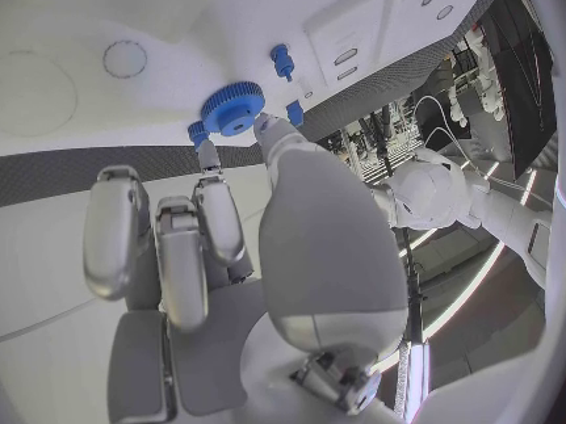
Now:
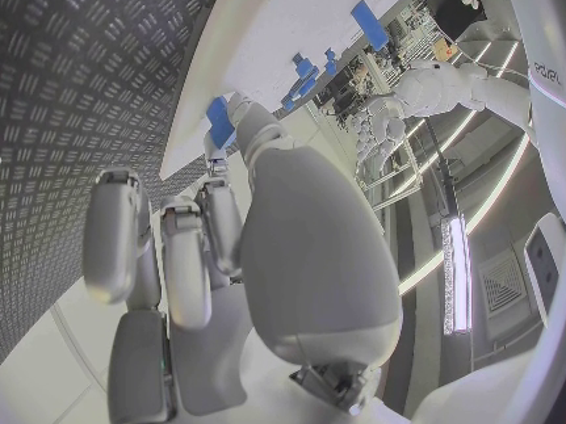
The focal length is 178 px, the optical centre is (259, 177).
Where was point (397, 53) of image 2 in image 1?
[384, 143]
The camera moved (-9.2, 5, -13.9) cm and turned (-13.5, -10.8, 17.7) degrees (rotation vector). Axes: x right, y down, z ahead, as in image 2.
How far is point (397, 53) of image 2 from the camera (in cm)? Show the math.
Same point in image 1: (384, 143)
Lens distortion: too large to triangulate
Depth ≈ 61.1 cm
